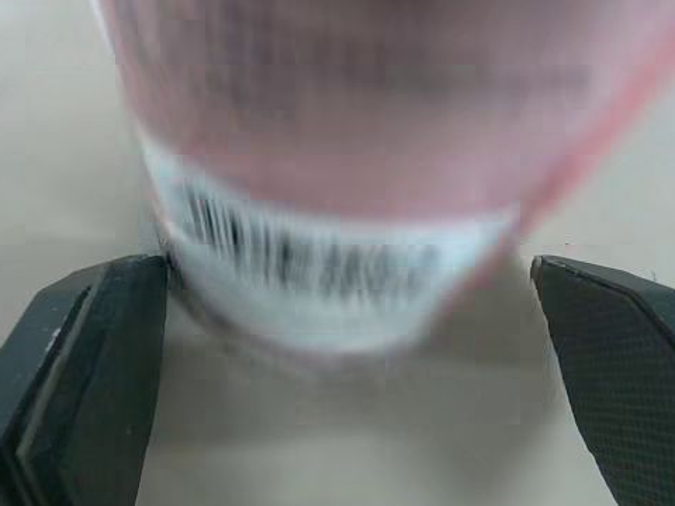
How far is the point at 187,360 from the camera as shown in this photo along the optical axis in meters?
0.089

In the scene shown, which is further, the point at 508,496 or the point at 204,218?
the point at 508,496

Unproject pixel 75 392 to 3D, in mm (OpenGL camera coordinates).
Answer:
(-29, -15, -60)

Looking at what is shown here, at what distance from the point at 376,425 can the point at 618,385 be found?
0.118ft

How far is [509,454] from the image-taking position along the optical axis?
0.308 ft

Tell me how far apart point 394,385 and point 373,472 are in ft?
0.046

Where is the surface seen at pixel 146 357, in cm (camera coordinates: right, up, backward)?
(-2.7, -1.5, -7.6)

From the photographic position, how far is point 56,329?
6.3cm

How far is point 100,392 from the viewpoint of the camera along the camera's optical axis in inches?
2.52

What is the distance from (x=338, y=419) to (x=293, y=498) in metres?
0.014

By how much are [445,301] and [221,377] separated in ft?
0.127

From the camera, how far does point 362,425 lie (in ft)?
0.300

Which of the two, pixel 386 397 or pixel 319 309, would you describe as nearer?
pixel 319 309

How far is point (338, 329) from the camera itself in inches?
3.03

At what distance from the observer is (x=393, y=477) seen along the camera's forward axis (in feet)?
0.293

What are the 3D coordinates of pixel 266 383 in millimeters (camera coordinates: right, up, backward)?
(-12, -21, -90)

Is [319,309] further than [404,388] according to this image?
No

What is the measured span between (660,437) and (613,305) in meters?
0.018

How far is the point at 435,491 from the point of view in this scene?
0.090m

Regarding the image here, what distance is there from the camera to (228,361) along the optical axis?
8.9cm
